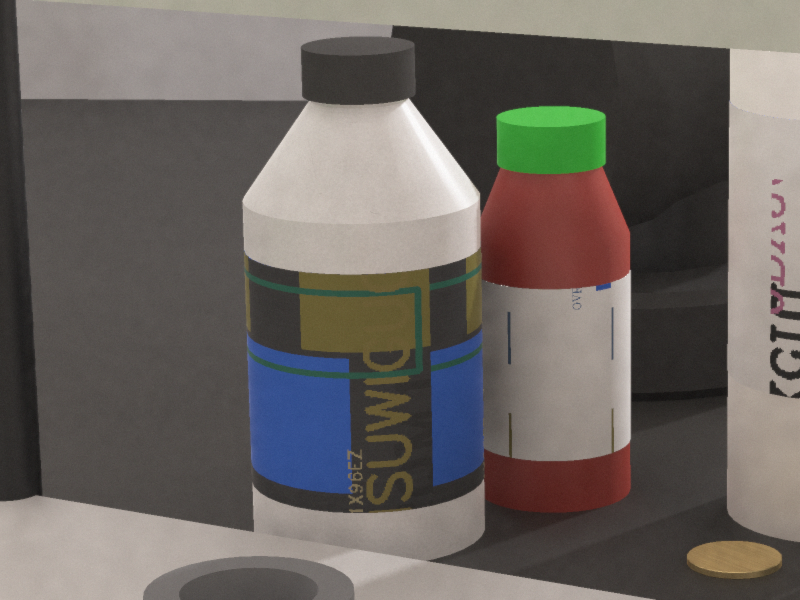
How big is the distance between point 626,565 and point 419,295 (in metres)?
0.090

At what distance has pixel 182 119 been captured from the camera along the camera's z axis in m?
1.388

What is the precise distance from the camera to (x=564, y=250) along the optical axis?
800 mm

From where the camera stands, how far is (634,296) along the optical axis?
91.2 centimetres

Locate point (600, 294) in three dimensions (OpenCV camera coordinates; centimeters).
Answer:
(5.5, -0.2, 80.7)

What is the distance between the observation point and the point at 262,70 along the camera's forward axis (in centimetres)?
142.7

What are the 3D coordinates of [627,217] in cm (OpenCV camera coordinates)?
(7.1, -2.6, 92.1)

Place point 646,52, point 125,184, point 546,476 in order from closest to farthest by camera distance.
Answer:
point 546,476, point 646,52, point 125,184

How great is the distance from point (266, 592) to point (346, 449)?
0.285 ft

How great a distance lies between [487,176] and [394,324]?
0.182 m

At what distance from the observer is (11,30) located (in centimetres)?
77.5

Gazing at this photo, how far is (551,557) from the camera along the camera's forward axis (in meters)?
0.783

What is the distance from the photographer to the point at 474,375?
78.5 centimetres

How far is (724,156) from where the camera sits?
0.928 meters

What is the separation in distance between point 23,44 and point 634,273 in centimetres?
57.9

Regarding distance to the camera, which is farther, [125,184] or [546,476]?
[125,184]

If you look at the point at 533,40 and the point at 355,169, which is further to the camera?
the point at 533,40

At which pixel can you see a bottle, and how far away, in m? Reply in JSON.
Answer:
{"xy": [555, 317], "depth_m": 0.804}
